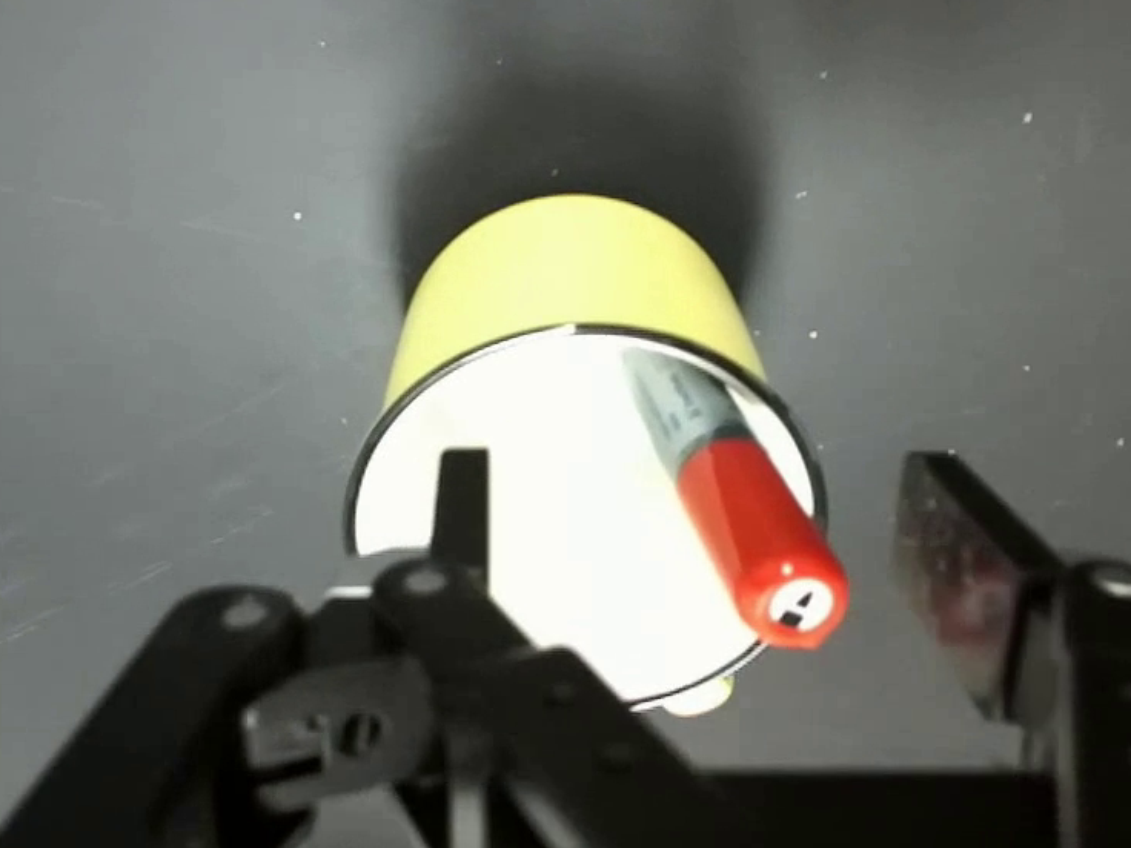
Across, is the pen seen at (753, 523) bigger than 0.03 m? No
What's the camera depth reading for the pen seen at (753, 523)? ~0.175 m
